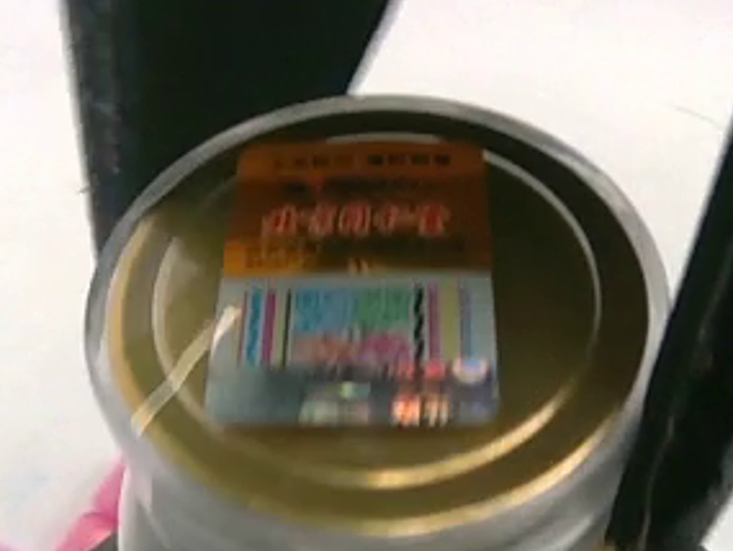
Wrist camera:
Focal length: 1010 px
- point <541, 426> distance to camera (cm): 6.9
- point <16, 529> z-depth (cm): 40.8
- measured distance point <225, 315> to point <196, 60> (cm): 3.7
